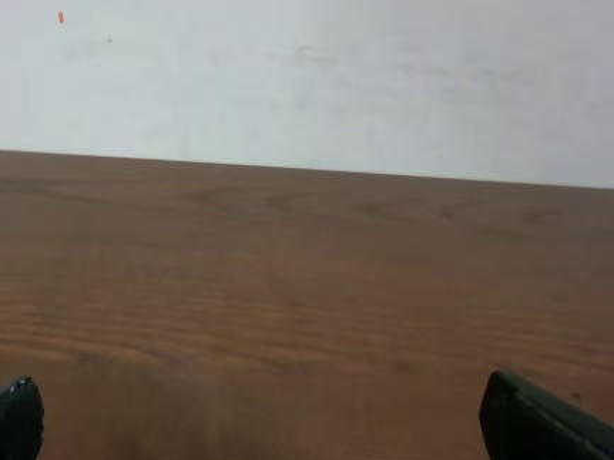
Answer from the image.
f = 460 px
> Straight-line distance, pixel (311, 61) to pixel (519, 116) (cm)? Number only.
28.6
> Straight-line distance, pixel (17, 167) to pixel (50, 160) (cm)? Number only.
4.0
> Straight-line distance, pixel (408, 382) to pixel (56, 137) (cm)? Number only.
50.7
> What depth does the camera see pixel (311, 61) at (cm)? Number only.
56.2
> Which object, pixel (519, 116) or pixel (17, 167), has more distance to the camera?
pixel (519, 116)
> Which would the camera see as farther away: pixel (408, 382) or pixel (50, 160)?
pixel (50, 160)
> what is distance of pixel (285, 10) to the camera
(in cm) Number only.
52.9
